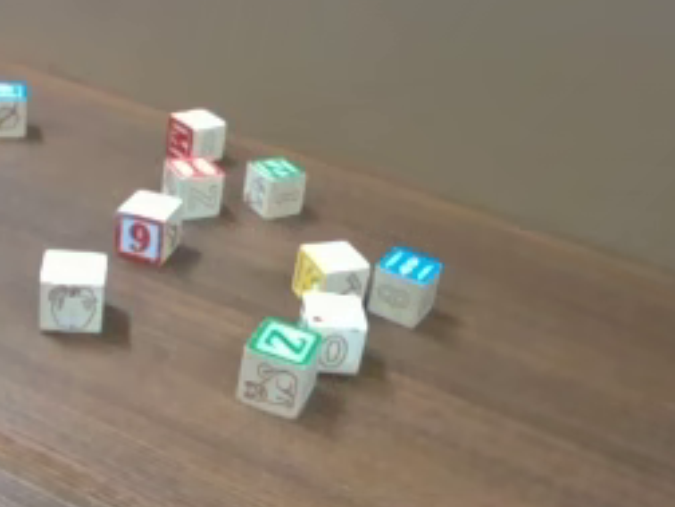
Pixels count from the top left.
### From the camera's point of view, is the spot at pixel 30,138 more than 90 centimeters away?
No.

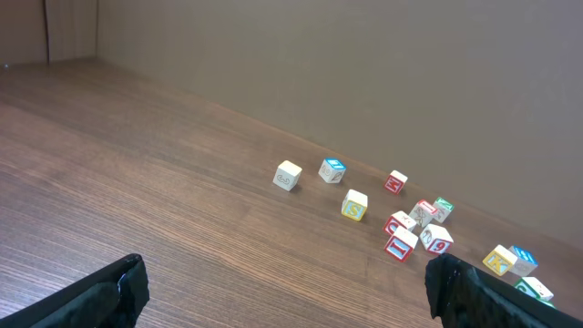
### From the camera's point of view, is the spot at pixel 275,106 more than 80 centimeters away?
No.

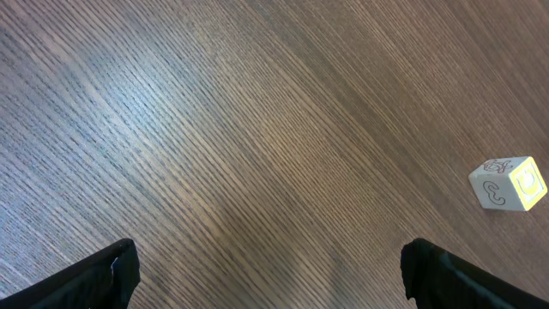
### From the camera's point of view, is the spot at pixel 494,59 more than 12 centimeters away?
Yes.

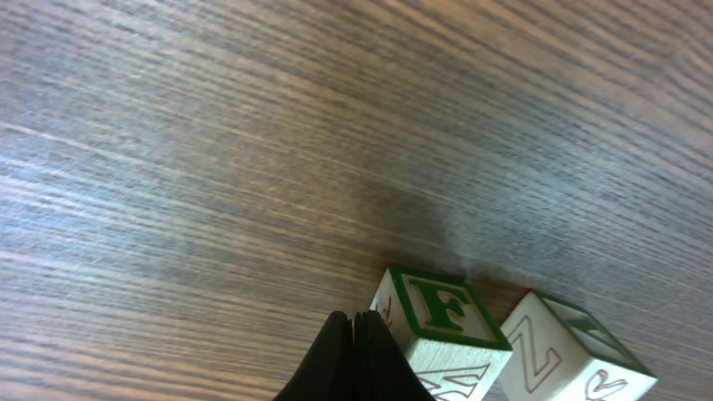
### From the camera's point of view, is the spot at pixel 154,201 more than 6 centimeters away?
Yes.

